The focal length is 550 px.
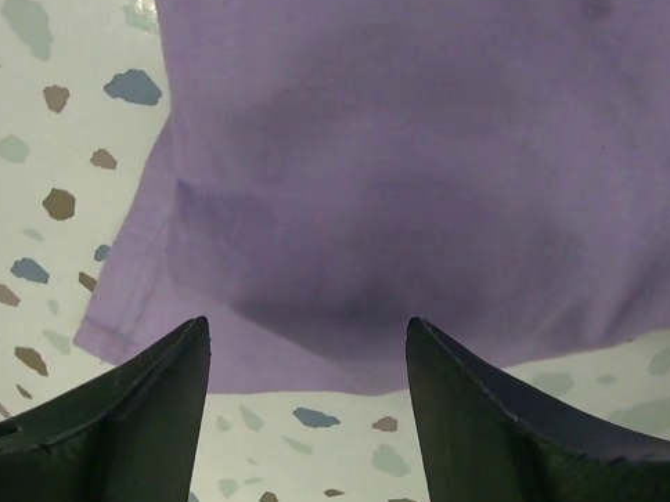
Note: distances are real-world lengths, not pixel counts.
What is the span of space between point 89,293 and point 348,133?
132 millimetres

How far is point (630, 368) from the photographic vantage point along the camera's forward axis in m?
0.18

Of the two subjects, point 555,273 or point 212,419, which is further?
point 212,419

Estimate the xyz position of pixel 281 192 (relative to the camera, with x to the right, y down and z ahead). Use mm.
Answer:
(-17, -19, 177)

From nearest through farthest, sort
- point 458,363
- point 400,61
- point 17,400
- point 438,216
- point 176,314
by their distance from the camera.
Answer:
point 458,363
point 400,61
point 438,216
point 176,314
point 17,400

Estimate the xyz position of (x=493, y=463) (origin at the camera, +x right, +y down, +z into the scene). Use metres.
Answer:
(0.023, 0.031, 0.079)

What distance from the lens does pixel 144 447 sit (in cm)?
8.8

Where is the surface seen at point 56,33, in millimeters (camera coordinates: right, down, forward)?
(-87, -67, 165)

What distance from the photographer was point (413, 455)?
0.743 ft

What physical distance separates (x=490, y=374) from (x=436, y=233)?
0.07 m

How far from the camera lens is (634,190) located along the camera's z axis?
5.97 inches

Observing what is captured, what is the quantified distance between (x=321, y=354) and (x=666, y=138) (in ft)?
0.43

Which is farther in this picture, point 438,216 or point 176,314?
point 176,314

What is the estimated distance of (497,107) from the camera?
14.8 cm

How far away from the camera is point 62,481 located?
6.0 centimetres

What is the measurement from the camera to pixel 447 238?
0.17 m

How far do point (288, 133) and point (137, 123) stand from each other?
51 millimetres

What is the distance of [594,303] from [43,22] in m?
0.19

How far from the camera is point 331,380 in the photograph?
8.46 inches

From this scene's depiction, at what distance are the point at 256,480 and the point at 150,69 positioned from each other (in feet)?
0.64

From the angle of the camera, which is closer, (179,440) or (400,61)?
(179,440)

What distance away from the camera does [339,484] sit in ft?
0.81

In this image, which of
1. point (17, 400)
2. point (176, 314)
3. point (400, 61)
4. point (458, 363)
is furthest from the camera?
point (17, 400)
